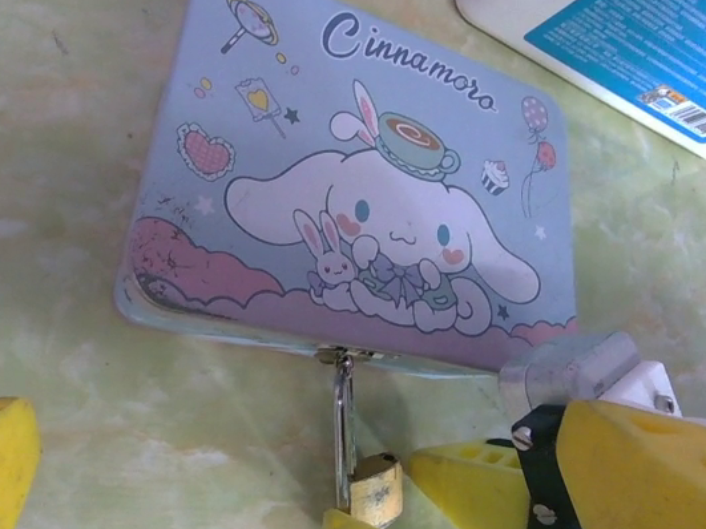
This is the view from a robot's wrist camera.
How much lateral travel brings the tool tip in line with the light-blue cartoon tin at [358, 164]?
0.8 inches to the right
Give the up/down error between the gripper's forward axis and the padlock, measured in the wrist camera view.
5.1 inches down
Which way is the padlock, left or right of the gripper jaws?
Right
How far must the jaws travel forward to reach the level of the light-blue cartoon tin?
4.1 inches
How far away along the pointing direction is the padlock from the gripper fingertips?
2.7 inches
